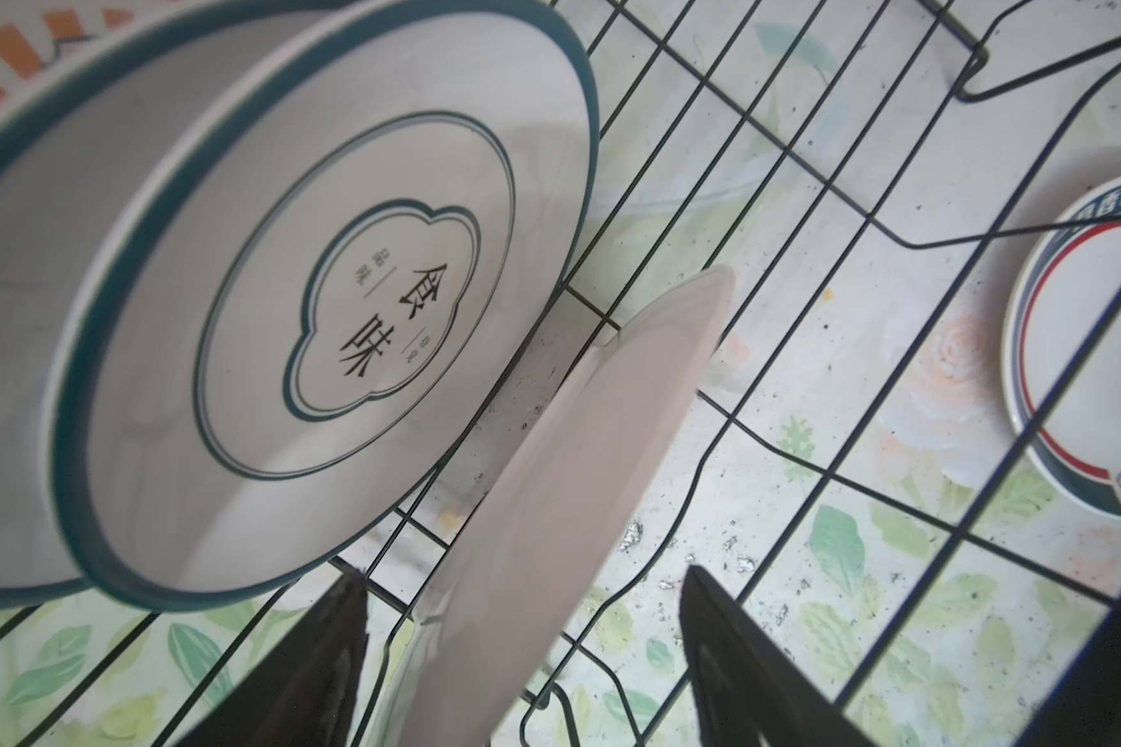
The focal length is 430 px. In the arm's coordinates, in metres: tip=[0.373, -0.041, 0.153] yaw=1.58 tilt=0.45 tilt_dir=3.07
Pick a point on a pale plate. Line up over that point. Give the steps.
Pale plate: pixel (37, 180)
Going straight down, the gripper lands at: (511, 445)
Error right in the image ≈ -0.068 m
Error up in the image ≈ 0.075 m
Image right, in the arm's axes = (cos(yaw), sin(yaw)) = (cos(1.58), sin(1.58)) = (-0.009, 1.000)
Image up, in the arm's axes = (-sin(yaw), cos(yaw)) = (-1.000, -0.009)
Move = error right × image right + error up × image up = -0.068 × (-0.009, 1.000) + 0.075 × (-1.000, -0.009) = (-0.074, -0.069) m
Target = tip + move = (0.373, -0.041) + (-0.074, -0.069) = (0.299, -0.110) m
Length of the move = √((-0.074)² + (-0.069)²) = 0.101 m
Lined up before moving (within 0.02 m)? 0.101 ≥ 0.02, so no
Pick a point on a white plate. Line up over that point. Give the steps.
White plate: pixel (326, 273)
Going straight down, the gripper lands at: (511, 445)
Error right in the image ≈ -0.044 m
Error up in the image ≈ 0.067 m
Image right, in the arm's axes = (cos(yaw), sin(yaw)) = (cos(1.58), sin(1.58)) = (-0.009, 1.000)
Image up, in the arm's axes = (-sin(yaw), cos(yaw)) = (-1.000, -0.009)
Move = error right × image right + error up × image up = -0.044 × (-0.009, 1.000) + 0.067 × (-1.000, -0.009) = (-0.067, -0.045) m
Target = tip + move = (0.373, -0.041) + (-0.067, -0.045) = (0.306, -0.086) m
Length of the move = √((-0.067)² + (-0.045)²) = 0.081 m
Lined up before moving (within 0.02 m)? 0.081 ≥ 0.02, so no
